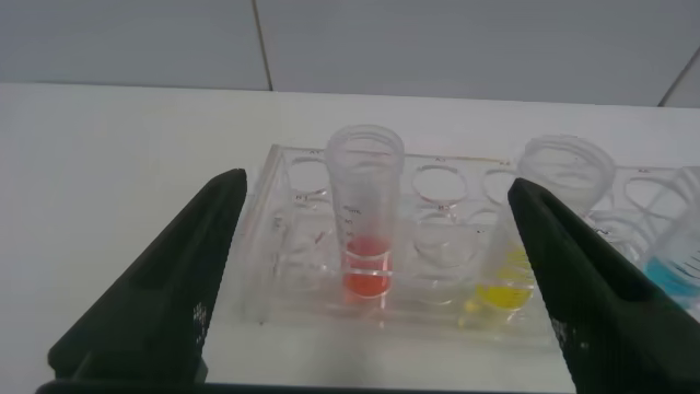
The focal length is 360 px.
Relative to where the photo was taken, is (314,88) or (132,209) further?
(314,88)

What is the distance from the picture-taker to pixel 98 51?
379mm

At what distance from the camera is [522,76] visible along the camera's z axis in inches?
13.67

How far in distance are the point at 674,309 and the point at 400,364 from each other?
148 millimetres

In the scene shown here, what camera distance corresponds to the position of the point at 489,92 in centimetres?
36.5

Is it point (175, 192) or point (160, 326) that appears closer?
point (160, 326)

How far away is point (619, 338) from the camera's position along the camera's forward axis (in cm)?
7.0

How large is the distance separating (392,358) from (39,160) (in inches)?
13.91

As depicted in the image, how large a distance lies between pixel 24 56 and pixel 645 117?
660mm

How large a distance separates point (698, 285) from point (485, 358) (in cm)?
10.6

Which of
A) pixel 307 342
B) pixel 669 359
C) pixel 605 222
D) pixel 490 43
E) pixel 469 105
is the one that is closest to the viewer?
pixel 669 359

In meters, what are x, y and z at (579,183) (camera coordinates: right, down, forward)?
(0.085, -0.006, 0.129)

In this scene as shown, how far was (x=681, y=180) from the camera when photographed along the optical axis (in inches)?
11.46

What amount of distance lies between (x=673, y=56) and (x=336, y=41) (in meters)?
0.308

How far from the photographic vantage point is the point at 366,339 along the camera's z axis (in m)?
0.208

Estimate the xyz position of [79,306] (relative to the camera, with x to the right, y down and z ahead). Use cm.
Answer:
(-17.2, 6.8, 22.5)

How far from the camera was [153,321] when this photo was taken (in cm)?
6.7

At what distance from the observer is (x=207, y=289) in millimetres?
90

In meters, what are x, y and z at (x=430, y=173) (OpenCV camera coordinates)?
(0.070, -0.023, 0.300)

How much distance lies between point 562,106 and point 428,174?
18.3cm

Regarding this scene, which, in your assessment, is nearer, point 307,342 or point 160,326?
point 160,326

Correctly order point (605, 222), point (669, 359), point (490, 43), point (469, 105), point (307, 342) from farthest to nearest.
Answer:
point (469, 105), point (490, 43), point (605, 222), point (307, 342), point (669, 359)

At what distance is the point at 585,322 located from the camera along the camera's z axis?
0.081m
